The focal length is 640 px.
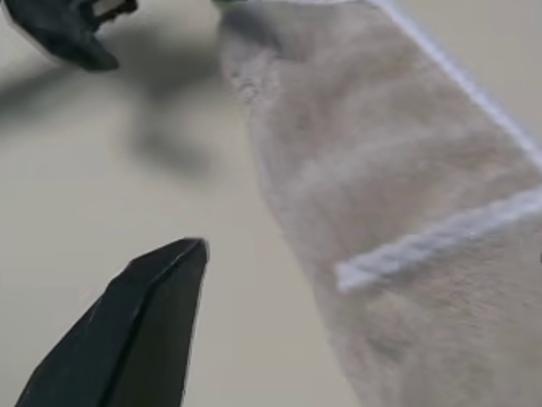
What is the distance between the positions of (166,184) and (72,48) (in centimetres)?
7.8

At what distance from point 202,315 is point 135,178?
0.334 ft

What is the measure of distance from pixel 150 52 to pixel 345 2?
0.130 metres

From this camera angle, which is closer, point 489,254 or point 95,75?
point 489,254

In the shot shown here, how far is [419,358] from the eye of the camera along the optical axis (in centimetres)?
21.9

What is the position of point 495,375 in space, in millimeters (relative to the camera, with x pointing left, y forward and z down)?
(-75, 208, 57)

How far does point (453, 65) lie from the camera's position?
0.335 meters

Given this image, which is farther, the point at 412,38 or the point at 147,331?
the point at 412,38

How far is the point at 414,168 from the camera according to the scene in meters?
0.281

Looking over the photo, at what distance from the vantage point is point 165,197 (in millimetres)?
318

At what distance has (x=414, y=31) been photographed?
1.196 ft

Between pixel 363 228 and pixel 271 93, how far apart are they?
0.120 m

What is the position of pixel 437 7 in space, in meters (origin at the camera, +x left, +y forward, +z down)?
(-0.100, 0.380, -0.118)

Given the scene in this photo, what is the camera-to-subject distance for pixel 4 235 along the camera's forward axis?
326 mm

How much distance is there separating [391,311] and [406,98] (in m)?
0.130

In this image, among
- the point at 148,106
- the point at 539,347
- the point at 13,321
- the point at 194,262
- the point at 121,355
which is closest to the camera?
the point at 121,355

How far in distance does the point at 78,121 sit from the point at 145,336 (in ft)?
1.021

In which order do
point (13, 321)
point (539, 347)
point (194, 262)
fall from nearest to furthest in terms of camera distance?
1. point (194, 262)
2. point (539, 347)
3. point (13, 321)

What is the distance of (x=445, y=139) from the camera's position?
29.3 cm

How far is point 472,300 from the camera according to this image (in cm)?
22.9

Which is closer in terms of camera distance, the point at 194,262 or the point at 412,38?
the point at 194,262

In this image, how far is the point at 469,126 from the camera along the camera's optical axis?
29.7 cm

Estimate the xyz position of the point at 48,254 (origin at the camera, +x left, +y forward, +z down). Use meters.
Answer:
(0.106, 0.308, 0.025)
